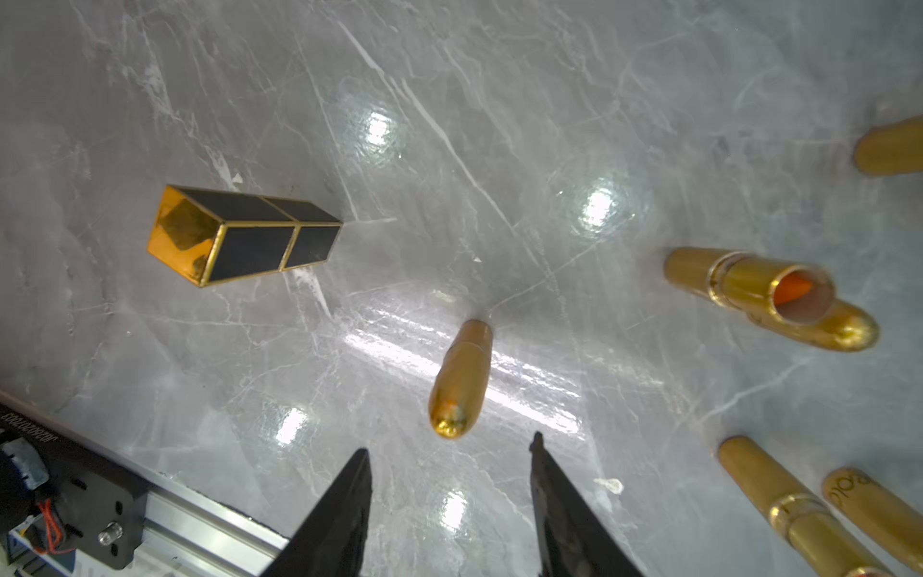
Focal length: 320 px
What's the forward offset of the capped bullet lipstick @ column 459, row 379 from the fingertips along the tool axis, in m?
0.021

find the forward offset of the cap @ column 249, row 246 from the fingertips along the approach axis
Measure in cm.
4.4

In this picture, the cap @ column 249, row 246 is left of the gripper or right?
left

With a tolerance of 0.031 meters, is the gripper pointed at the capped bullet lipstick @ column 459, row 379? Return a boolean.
true

